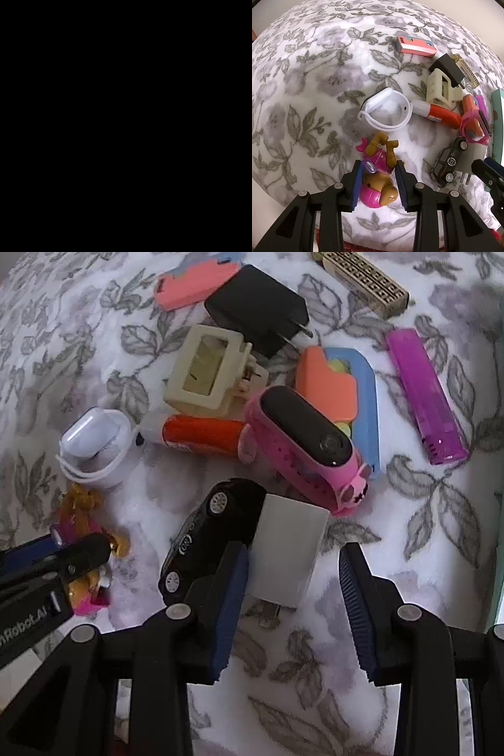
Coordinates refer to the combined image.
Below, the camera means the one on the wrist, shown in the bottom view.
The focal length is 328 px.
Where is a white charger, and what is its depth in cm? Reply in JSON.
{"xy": [287, 550], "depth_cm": 12.8}
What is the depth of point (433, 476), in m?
0.158
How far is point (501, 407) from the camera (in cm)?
15.8
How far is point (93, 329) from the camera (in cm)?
25.0
